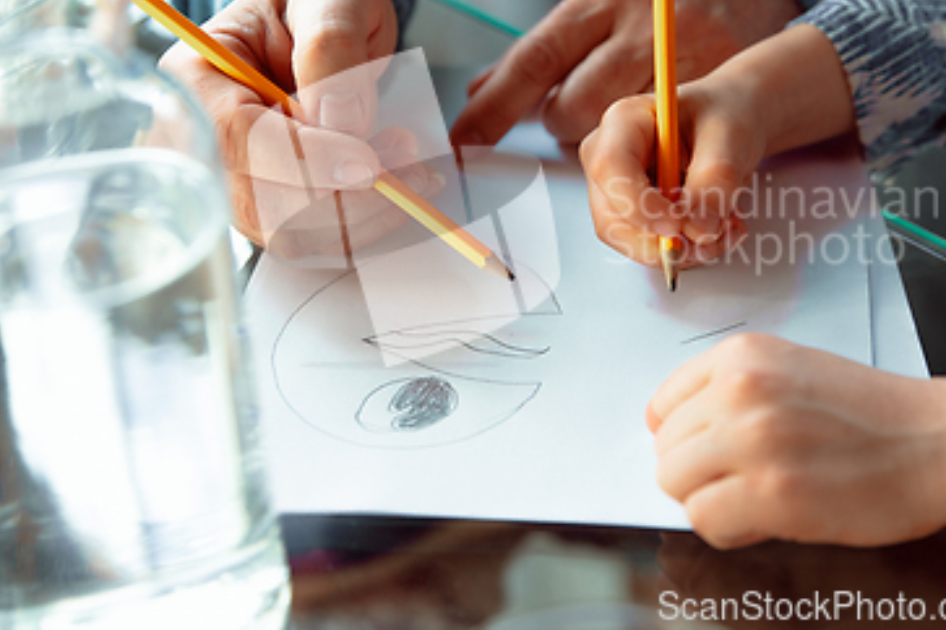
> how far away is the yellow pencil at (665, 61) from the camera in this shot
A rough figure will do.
60 centimetres.
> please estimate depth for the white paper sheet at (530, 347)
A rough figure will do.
57 centimetres.
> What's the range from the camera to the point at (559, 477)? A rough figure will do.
51 centimetres.
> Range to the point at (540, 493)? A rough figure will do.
51 centimetres.
